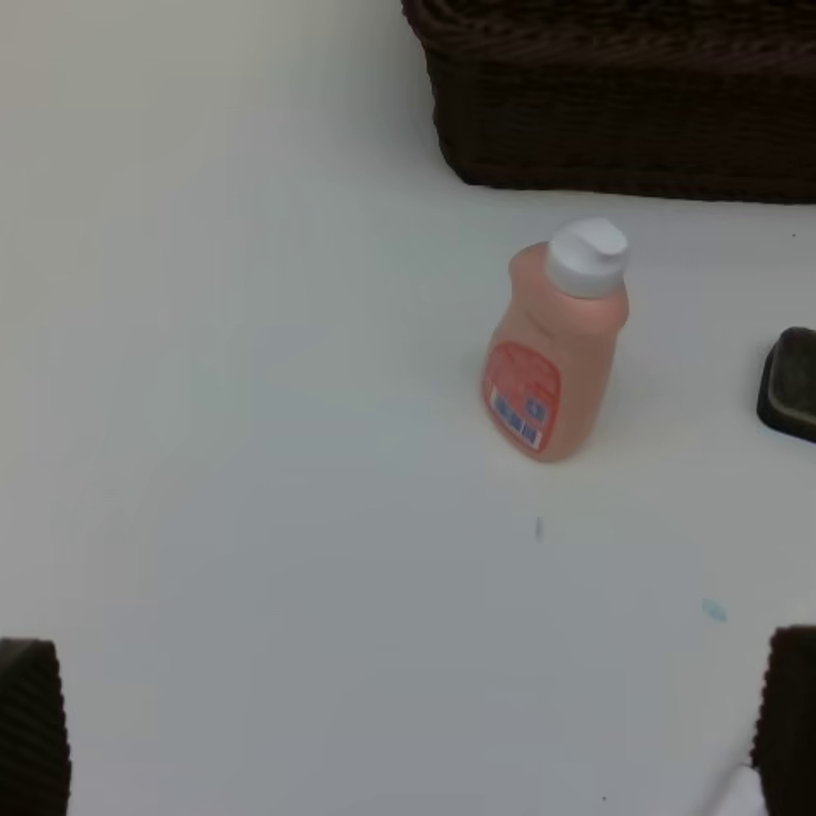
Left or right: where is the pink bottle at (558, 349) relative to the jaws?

Right.

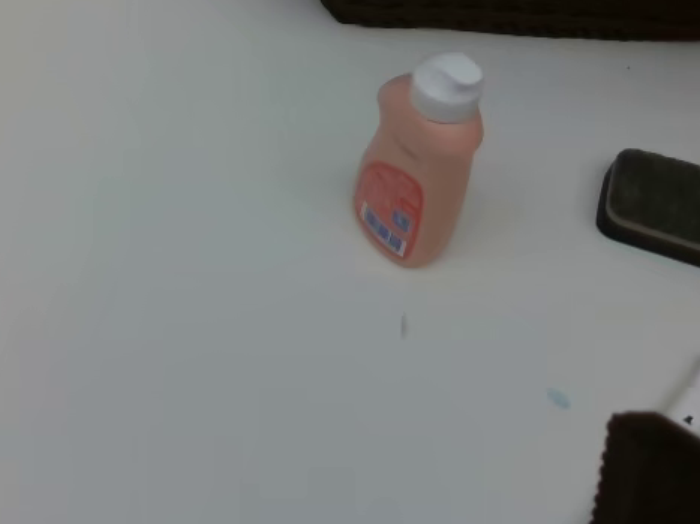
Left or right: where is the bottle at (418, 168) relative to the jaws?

Right.

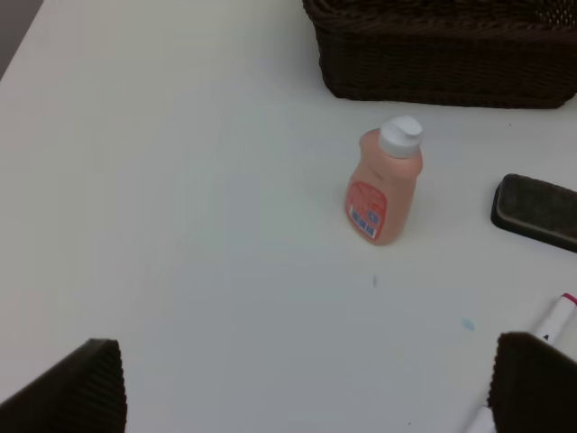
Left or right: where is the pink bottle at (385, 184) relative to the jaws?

Right.

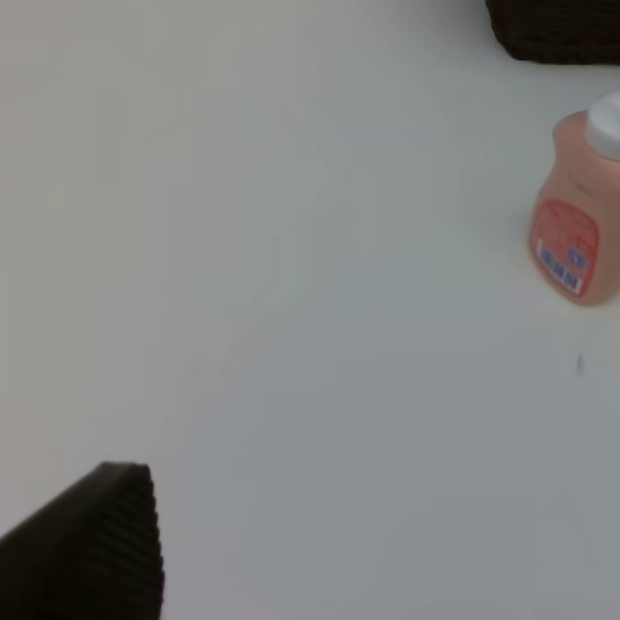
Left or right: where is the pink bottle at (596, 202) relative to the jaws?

Right.

